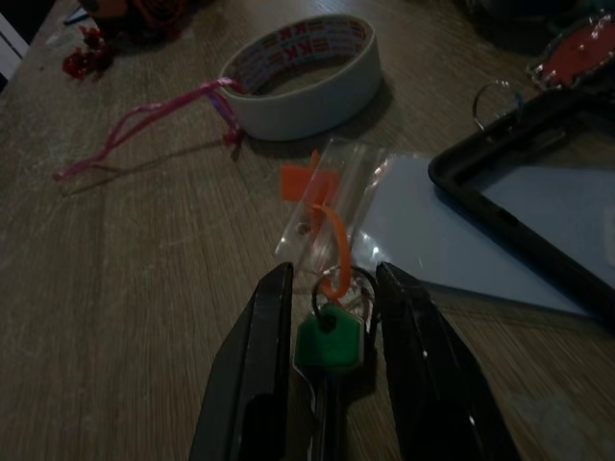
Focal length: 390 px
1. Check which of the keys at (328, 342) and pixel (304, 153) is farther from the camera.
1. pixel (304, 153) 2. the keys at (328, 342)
1.
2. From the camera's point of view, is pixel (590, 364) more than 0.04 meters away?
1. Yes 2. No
1.
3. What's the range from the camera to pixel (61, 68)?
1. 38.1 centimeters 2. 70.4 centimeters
1.
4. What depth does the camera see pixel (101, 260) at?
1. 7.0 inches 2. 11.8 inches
1.
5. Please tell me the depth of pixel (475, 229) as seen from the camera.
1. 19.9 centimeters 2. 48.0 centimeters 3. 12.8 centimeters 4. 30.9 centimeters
3.
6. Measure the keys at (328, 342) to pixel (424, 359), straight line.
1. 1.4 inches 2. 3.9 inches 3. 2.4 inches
1.
